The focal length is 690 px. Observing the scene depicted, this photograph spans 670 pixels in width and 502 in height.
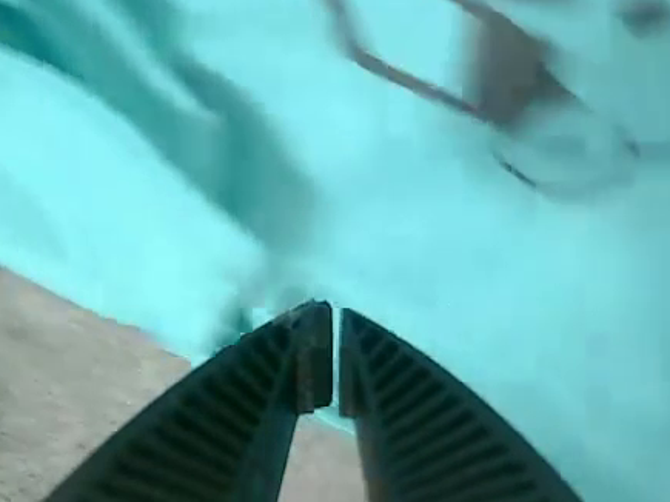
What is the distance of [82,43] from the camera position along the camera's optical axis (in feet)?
0.501

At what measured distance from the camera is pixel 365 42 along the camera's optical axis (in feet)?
0.487

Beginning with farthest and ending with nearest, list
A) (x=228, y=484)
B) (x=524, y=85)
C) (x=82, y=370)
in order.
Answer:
(x=82, y=370) > (x=524, y=85) > (x=228, y=484)

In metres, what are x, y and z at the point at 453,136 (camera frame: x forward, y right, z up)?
(0.159, 0.028, 0.027)

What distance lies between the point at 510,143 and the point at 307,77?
0.049 metres

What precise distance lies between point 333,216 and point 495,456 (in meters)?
0.092

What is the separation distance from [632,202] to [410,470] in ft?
0.336

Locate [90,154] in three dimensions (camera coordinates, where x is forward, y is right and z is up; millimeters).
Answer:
(170, -58, 23)

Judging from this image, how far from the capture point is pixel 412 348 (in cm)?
11.9

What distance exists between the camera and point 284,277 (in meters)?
0.187

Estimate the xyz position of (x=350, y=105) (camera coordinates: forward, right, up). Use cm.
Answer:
(15.7, 0.3, 3.3)

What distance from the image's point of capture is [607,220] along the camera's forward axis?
0.548 ft

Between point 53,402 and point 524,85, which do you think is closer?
point 524,85

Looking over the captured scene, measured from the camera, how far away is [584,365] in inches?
7.65

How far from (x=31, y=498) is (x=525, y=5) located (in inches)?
8.97

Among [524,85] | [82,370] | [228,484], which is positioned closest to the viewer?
[228,484]

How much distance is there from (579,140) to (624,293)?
0.047 meters

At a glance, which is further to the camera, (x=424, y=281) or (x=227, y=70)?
(x=424, y=281)

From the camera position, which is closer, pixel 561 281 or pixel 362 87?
pixel 362 87

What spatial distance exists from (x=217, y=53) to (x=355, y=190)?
4.5 centimetres

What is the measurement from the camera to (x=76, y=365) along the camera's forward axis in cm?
21.4

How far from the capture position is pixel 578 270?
0.578ft

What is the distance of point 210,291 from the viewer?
7.57 inches
